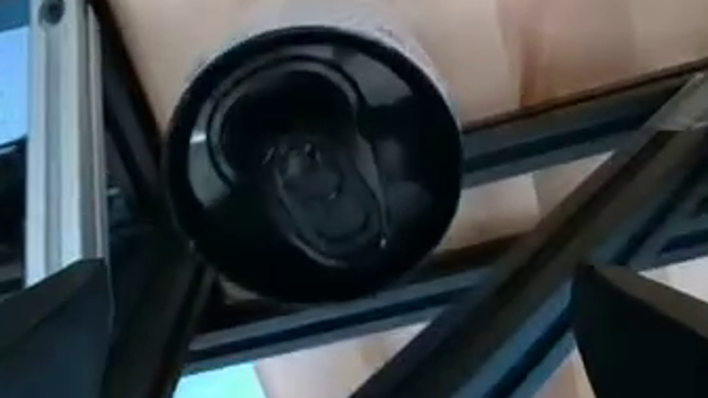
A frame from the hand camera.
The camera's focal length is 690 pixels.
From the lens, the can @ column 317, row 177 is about 13 cm away.
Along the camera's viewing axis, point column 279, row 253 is 14 cm out.
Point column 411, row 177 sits 13 cm from the camera.
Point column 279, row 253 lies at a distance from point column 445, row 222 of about 3 cm.
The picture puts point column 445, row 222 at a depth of 13 cm.
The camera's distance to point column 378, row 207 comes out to 13 cm.
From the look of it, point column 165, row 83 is 28 cm from the camera.
